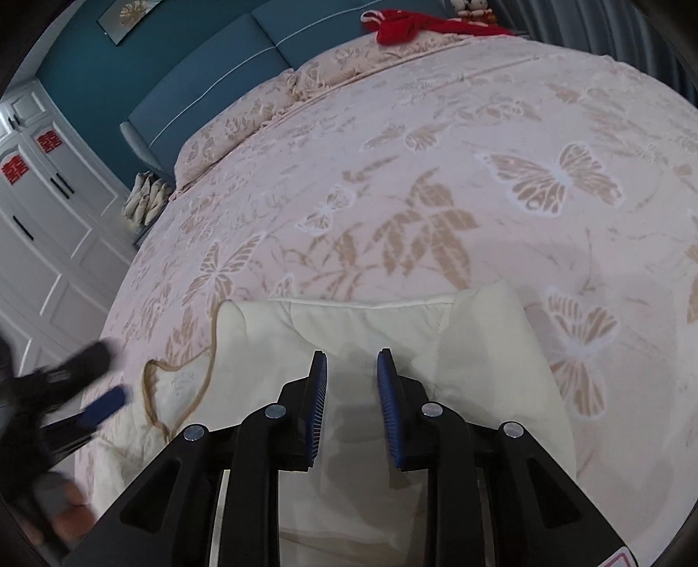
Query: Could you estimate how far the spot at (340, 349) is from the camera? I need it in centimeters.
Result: 15.0
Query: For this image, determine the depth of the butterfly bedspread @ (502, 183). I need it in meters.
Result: 0.180
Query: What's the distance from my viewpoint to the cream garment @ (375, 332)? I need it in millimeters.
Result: 148
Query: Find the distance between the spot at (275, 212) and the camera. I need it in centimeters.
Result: 32.6
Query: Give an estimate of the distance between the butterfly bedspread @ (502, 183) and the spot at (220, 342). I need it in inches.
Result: 9.8
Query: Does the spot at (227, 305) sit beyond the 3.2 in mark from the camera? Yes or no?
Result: Yes
